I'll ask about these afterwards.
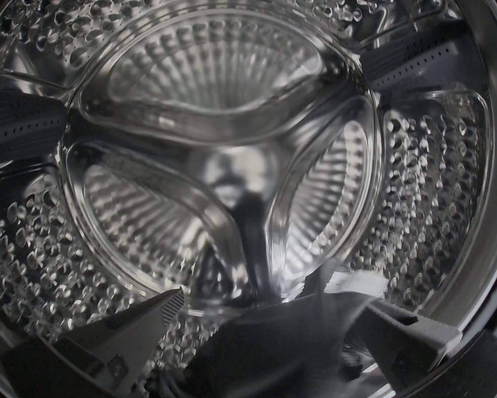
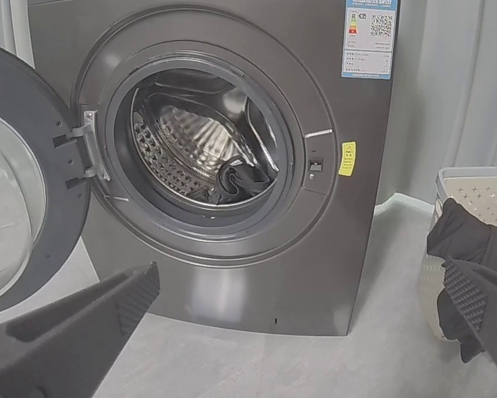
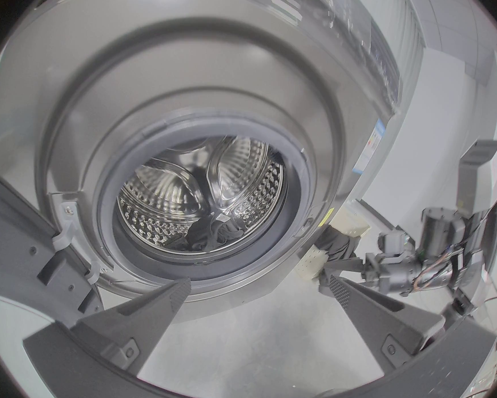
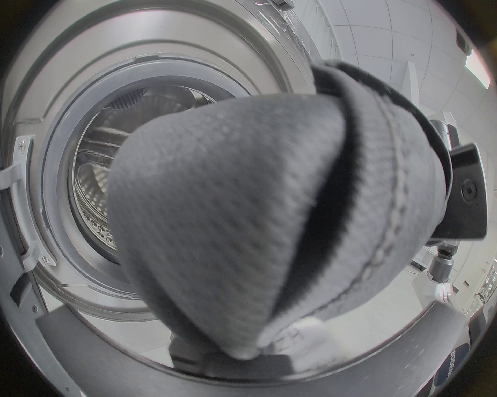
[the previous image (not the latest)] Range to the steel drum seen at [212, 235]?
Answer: About 33.7 cm
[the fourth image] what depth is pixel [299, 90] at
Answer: About 18.8 cm
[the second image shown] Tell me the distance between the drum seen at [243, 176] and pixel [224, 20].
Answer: About 30.6 cm
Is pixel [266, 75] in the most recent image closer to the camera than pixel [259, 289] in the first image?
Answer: Yes
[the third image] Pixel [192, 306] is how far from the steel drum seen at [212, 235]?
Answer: About 21.4 cm
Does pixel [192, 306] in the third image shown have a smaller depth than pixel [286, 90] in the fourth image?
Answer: No
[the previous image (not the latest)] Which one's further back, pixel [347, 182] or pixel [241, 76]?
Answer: Pixel [347, 182]
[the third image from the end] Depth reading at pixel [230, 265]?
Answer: About 61.0 cm
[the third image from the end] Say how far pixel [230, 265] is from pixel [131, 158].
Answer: About 27.8 cm
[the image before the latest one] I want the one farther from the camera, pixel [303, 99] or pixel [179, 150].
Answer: Pixel [179, 150]
